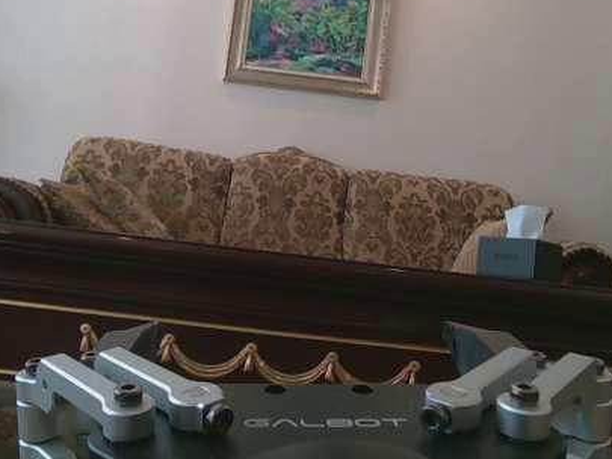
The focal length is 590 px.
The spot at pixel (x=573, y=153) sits 2.99 m from the camera.
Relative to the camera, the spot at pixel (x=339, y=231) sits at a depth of 2.59 m.
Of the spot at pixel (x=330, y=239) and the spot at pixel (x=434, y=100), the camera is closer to the spot at pixel (x=330, y=239).
